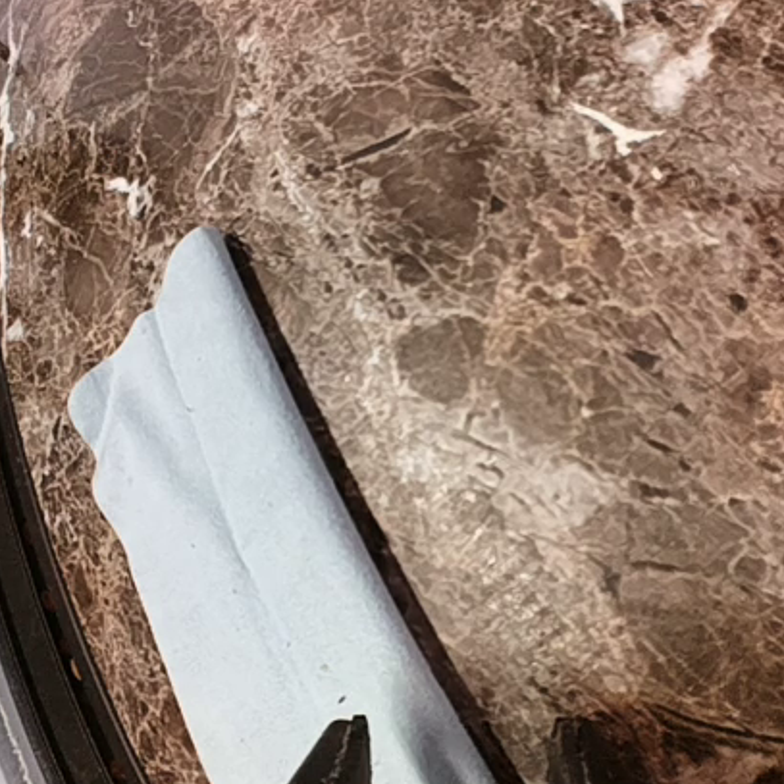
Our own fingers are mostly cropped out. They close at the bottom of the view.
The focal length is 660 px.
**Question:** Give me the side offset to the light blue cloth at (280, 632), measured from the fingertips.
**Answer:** 0.035m to the left

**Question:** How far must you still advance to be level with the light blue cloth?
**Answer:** 0.029m

